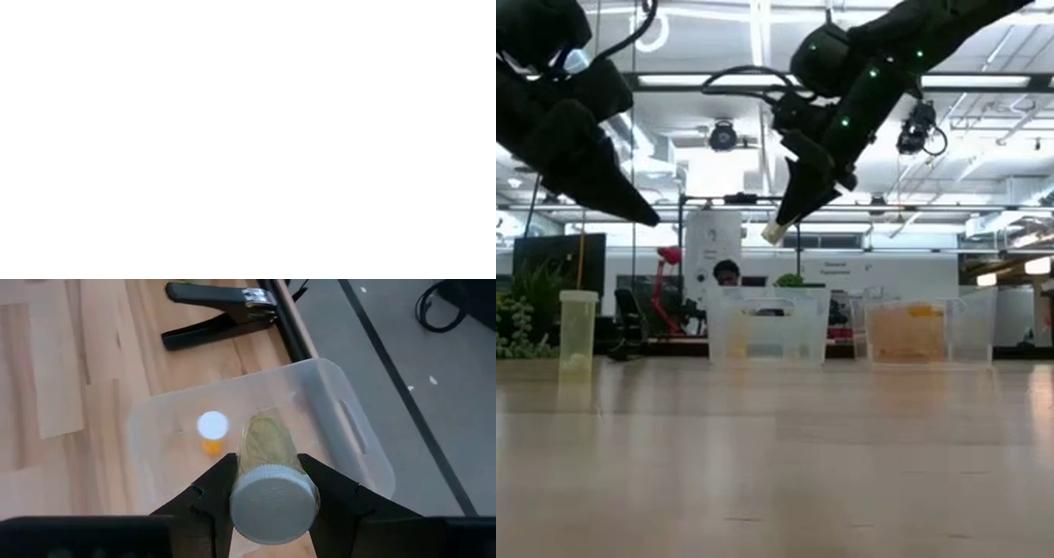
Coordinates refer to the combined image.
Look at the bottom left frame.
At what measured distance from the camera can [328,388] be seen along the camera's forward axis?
0.259 metres

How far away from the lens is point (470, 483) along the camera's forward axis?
1.241 meters

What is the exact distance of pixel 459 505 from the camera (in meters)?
1.198

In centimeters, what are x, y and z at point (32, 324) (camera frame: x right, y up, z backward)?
(-24.9, 11.0, -28.9)

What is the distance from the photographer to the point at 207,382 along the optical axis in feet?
0.986

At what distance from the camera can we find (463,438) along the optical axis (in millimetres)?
1319

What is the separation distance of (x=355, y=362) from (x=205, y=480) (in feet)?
4.823

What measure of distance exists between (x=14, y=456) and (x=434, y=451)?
5.136 feet

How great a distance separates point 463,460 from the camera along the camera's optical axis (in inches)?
50.40

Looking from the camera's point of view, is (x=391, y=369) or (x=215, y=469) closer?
(x=215, y=469)

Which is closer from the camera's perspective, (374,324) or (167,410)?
(167,410)

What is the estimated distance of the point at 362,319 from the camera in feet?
4.890

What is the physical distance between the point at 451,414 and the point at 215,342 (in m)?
1.554

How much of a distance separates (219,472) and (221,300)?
0.750ft

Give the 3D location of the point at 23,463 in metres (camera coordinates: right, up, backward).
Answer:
(-0.216, -0.041, -0.241)

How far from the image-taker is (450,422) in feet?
4.397
